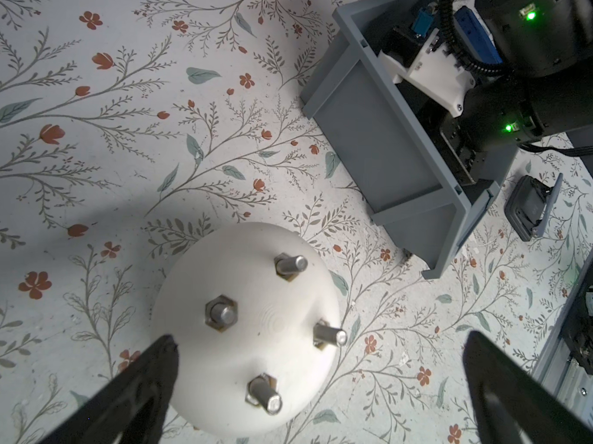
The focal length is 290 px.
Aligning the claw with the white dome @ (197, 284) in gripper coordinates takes 62 mm to the left and 25 mm down.
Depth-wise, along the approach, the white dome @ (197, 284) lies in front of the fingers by 52 mm.
